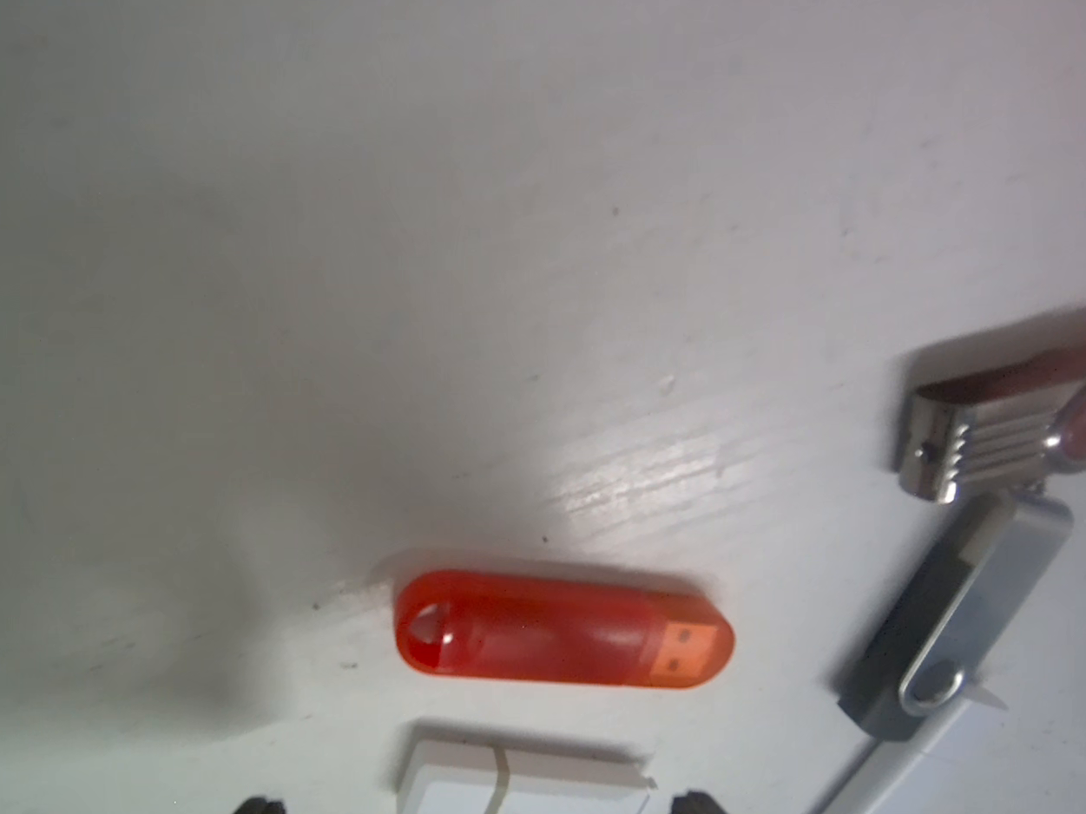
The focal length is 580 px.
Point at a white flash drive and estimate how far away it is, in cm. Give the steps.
Pixel: (515, 794)
Opposite edges: (398, 782), (645, 810)
Size in pixels = sqrt((645 - 398)**2 + (810 - 782)**2) = 249 px
True size ~ 5.5 cm
Distance = focal length * true size / size in pixels = 580 * 5.5 / 249 = 12.8 cm
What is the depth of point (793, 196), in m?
0.082
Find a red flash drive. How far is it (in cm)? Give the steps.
Pixel: (562, 629)
Opposite edges: (395, 618), (733, 645)
Size in pixels = sqrt((733 - 395)**2 + (645 - 618)**2) = 339 px
True size ~ 6.4 cm
Distance = focal length * true size / size in pixels = 580 * 6.4 / 339 = 10.9 cm
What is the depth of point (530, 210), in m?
0.078
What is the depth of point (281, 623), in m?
0.101
